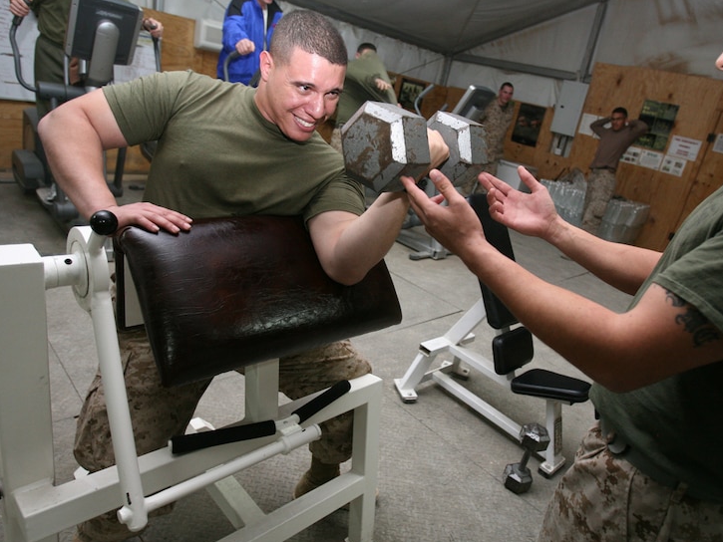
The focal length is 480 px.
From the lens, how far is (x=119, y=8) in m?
2.86

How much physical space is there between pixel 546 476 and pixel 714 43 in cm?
576

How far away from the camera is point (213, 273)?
1.04m

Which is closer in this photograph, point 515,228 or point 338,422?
point 515,228

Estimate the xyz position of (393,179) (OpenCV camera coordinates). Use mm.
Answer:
(64, -177, 932)

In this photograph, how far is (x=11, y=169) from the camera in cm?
463

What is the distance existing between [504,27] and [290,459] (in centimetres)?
719

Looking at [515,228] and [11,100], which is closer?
[515,228]

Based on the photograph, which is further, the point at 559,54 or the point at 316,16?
the point at 559,54

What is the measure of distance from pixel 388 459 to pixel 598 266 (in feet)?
4.04

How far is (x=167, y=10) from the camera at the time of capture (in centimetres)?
478

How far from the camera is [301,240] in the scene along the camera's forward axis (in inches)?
48.9

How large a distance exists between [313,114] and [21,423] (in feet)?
3.12

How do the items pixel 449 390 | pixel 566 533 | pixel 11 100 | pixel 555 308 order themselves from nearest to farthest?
1. pixel 555 308
2. pixel 566 533
3. pixel 449 390
4. pixel 11 100

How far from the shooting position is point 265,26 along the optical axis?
12.1ft

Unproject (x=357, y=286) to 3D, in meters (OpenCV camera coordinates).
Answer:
(-0.01, 0.04, 1.25)

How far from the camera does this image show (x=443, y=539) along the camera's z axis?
1656mm

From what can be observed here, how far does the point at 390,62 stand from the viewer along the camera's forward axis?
726 centimetres

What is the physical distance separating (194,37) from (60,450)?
175 inches

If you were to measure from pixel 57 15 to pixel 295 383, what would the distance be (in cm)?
352

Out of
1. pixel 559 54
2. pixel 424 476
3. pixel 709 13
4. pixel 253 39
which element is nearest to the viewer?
pixel 424 476

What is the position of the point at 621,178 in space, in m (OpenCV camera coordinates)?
(3.47, -1.23, 6.19)

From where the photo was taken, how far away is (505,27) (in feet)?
23.2
